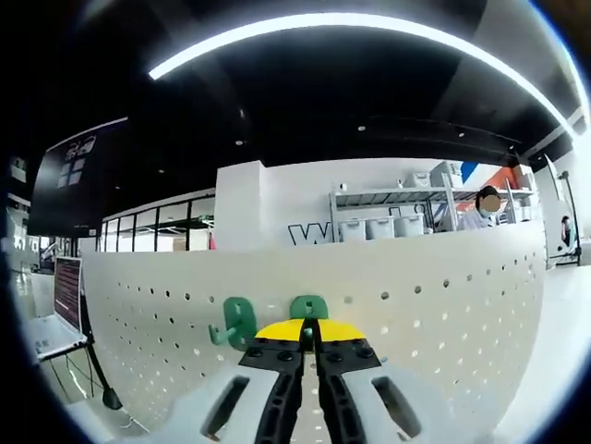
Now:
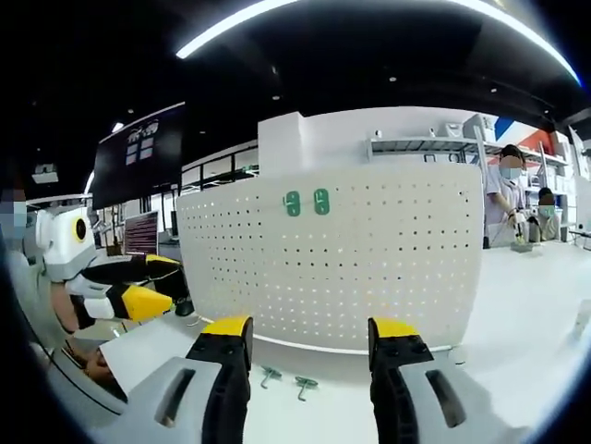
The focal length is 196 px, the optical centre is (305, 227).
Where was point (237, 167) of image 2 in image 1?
[194, 216]
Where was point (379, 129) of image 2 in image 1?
[344, 182]
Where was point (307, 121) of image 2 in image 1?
[269, 172]
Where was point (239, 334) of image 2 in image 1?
on the gripper
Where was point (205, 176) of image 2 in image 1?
[161, 220]
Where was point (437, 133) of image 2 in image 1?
[404, 184]
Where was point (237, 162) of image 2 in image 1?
[194, 210]
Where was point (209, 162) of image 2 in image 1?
[165, 206]
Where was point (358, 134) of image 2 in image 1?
[321, 187]
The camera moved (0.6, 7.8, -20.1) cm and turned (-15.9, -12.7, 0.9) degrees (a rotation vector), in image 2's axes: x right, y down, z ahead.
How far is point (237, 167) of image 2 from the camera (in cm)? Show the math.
Same point in image 1: (194, 216)
Lens distortion: too large to triangulate
Depth by eye ≈ 388.5 cm
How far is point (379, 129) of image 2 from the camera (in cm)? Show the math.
Same point in image 1: (344, 182)
Lens distortion: too large to triangulate
Depth by eye ≈ 243.4 cm
